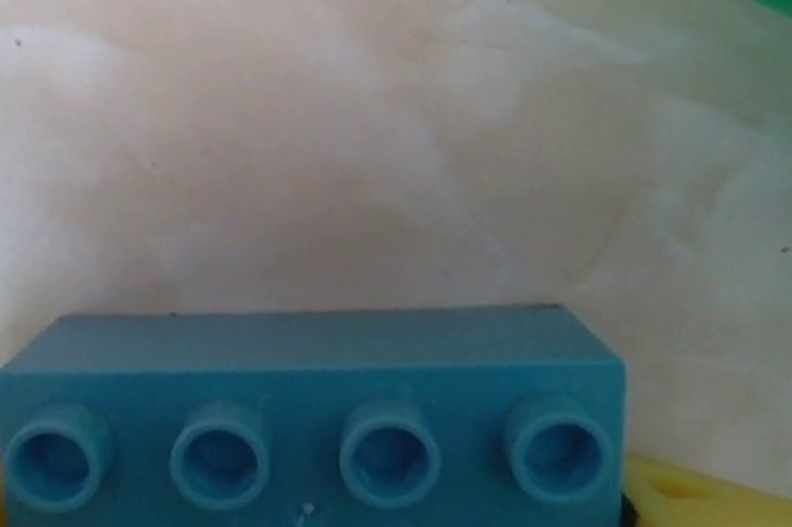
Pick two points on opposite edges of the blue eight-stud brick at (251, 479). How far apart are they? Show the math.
Physical size: about 6.1 cm
Edges: (2, 479), (622, 479)
Size in pixels = 622 - 2 = 620 px
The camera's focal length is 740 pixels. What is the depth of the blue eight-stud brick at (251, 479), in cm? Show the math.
Depth = focal length * physical size / size in pixels = 740 * 6.1 / 620 = 7.3 cm
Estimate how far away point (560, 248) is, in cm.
9.0
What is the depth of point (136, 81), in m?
0.087
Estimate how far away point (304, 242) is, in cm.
9.0
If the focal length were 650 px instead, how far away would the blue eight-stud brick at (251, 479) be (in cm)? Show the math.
Depth = focal length * physical size / size in pixels = 650 * 6.1 / 620 = 6.4 cm
